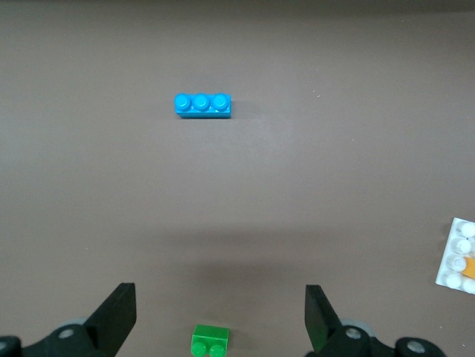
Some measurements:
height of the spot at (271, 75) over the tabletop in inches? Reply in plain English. Measured up from the tabletop, the spot at (271, 75) is at 0.0 inches.
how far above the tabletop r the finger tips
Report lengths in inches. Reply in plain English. The tool tip's height over the tabletop is 14.5 inches.
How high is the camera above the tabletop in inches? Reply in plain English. The camera is 20.9 inches above the tabletop.
